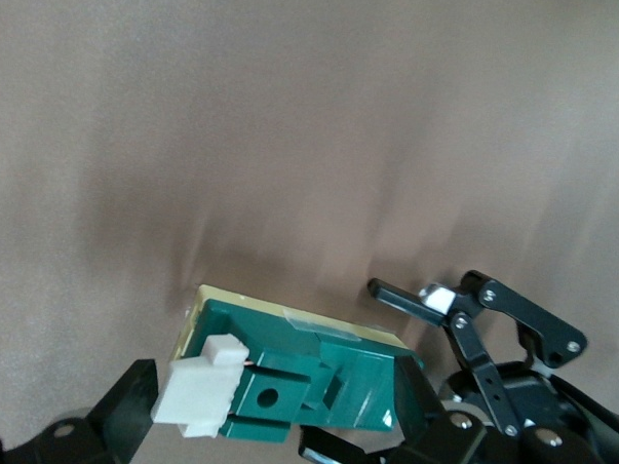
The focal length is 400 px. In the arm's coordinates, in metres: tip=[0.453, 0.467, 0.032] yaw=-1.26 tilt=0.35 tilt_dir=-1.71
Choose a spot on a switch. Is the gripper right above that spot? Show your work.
Switch: at (310, 377)
Spot straight below the gripper: (277, 363)
Offset right in the image ≈ 0.012 m
Offset up in the image ≈ -0.005 m
Image right, in the arm's axes = (cos(yaw), sin(yaw)) = (cos(-1.26), sin(-1.26)) = (0.306, -0.952)
Image up, in the arm's axes = (-sin(yaw), cos(yaw)) = (0.952, 0.306)
Move = offset right × image right + offset up × image up = 0.012 × (0.306, -0.952) + (-0.005) × (0.952, 0.306) = (-0.001, -0.013) m
Goal = tip + move = (0.453, 0.467) + (-0.001, -0.013) = (0.452, 0.454) m
Distance to move = √((-0.001)² + (-0.013)²) = 0.013 m
Lined up (within 0.02 m)? 0.013 < 0.02, so yes
